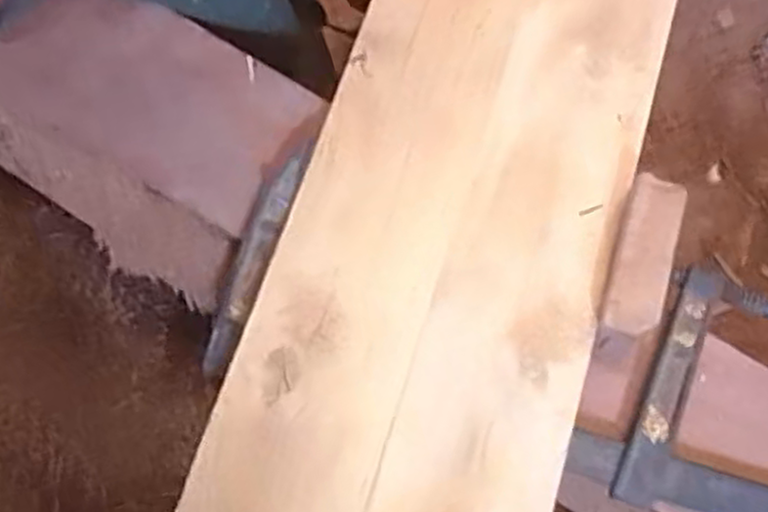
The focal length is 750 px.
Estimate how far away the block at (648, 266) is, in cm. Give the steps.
Endpoints: (663, 179), (626, 337)
Real size ≈ 10.5 cm
Apparent size = sqrt((663 - 626)^2 + (337 - 179)^2) = 162 px
Depth = focal length * real size / apparent size = 750 * 10.5 / 162 = 48.6 cm
